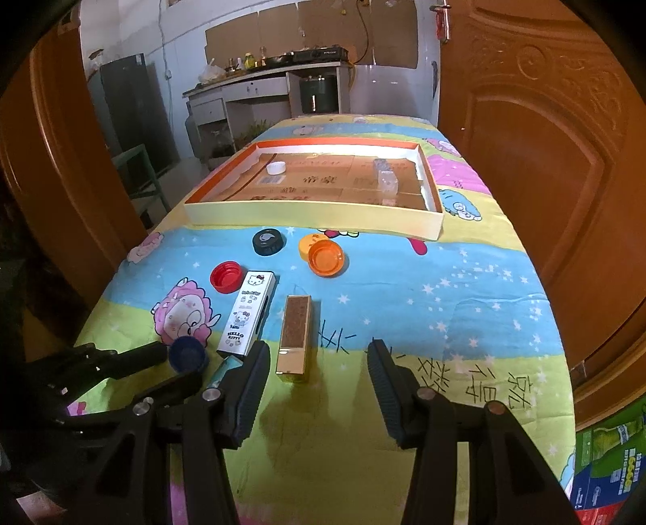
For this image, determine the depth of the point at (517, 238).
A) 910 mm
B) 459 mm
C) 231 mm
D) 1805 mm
C) 231 mm

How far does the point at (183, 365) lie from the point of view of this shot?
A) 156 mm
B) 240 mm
A) 156 mm

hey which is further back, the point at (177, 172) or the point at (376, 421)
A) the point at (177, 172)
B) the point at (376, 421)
A) the point at (177, 172)

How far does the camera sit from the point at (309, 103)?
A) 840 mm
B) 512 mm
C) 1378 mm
C) 1378 mm

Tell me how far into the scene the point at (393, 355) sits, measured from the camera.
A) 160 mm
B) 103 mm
A) 160 mm

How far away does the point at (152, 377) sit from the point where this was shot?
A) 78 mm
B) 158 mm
B) 158 mm

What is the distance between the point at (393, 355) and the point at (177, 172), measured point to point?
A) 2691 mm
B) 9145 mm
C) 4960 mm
A) 2691 mm

